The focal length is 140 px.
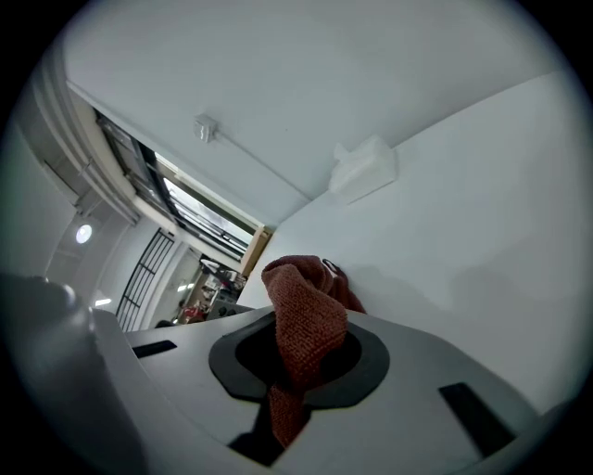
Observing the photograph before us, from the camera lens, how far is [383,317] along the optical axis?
0.331 feet

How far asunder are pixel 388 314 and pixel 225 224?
7.022ft

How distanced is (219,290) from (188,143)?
3746 millimetres

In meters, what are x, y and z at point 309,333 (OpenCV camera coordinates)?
(0.004, 0.049, 0.063)

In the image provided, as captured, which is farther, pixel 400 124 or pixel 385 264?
pixel 400 124

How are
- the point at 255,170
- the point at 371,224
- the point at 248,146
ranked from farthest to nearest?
the point at 255,170
the point at 248,146
the point at 371,224

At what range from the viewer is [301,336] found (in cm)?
6.2

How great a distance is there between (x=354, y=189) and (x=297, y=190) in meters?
0.350

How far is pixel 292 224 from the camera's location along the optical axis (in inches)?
20.61

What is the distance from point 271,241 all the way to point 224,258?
333.4 cm

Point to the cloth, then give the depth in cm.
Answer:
(306, 316), 6.9 cm

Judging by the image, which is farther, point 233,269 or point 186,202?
point 233,269

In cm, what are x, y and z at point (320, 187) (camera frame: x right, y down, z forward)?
(6.9, -17.1, 48.1)

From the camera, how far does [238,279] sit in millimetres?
3482

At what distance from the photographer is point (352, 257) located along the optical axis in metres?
0.174

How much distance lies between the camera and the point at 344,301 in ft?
0.419

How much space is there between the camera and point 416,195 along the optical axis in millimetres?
130

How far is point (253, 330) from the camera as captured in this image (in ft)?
0.213
